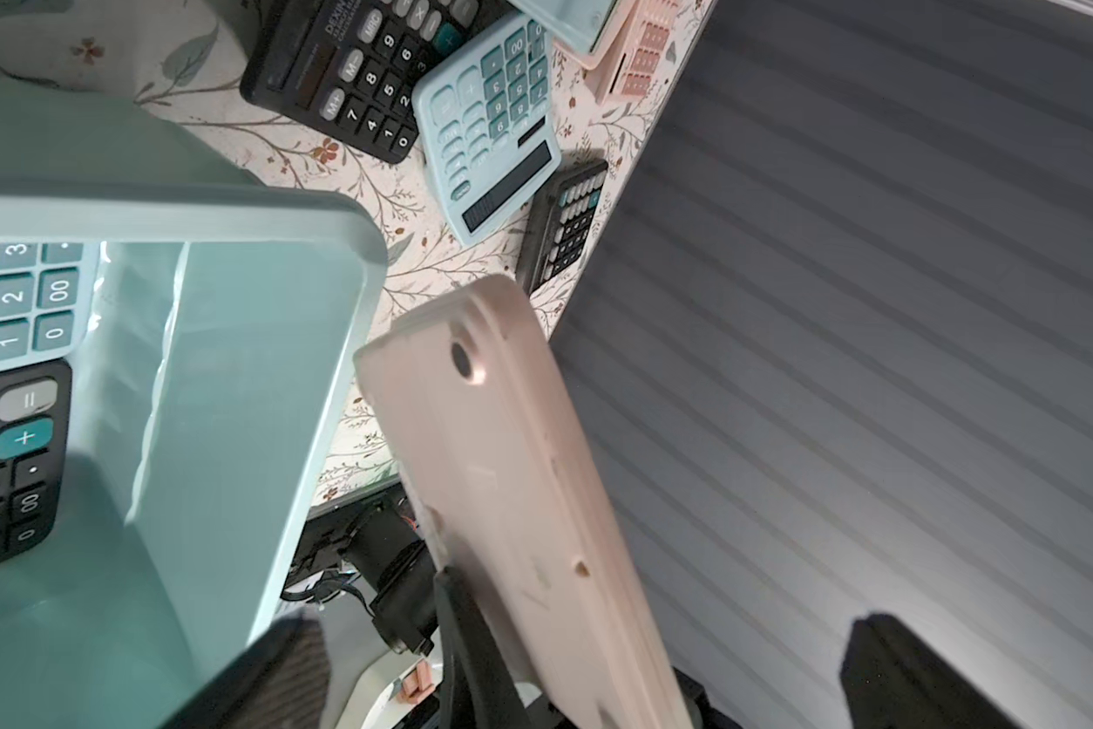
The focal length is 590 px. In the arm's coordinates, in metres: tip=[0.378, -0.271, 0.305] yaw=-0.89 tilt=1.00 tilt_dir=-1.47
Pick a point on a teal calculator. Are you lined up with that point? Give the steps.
Teal calculator: pixel (483, 98)
Going straight down, the gripper lands at: (122, 232)
Offset right in the picture ~ 0.216 m
Offset up in the picture ~ -0.130 m, after correcting for the viewing angle (in raw pixels, the point is above the landing spot)
Picture right, in the arm's axes = (cos(yaw), sin(yaw)) = (cos(-0.89), sin(-0.89)) = (0.629, -0.777)
Picture up, in the arm's axes = (-sin(yaw), cos(yaw)) = (0.777, 0.629)
Move = offset right * picture right + offset up * picture up = 0.216 * (0.629, -0.777) + (-0.130) * (0.777, 0.629) = (0.035, -0.250) m
Goal = tip + move = (0.378, -0.271) + (0.035, -0.250) = (0.413, -0.521) m
Length of the move = sqrt(0.035**2 + (-0.250)**2) = 0.252 m
Lined up (within 0.02 m)? 0.252 >= 0.02, so no
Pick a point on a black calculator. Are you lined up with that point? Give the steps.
Black calculator: pixel (383, 6)
Going straight down, the gripper lands at: (122, 232)
Offset right in the picture ~ 0.168 m
Offset up in the picture ~ -0.055 m, after correcting for the viewing angle (in raw pixels, the point is above the landing spot)
Picture right, in the arm's axes = (cos(yaw), sin(yaw)) = (cos(-0.89), sin(-0.89)) = (0.629, -0.777)
Picture up, in the arm's axes = (-sin(yaw), cos(yaw)) = (0.777, 0.629)
Move = offset right * picture right + offset up * picture up = 0.168 * (0.629, -0.777) + (-0.055) * (0.777, 0.629) = (0.063, -0.165) m
Goal = tip + move = (0.378, -0.271) + (0.063, -0.165) = (0.441, -0.436) m
Length of the move = sqrt(0.063**2 + (-0.165)**2) = 0.177 m
Lined up (within 0.02 m)? 0.177 >= 0.02, so no
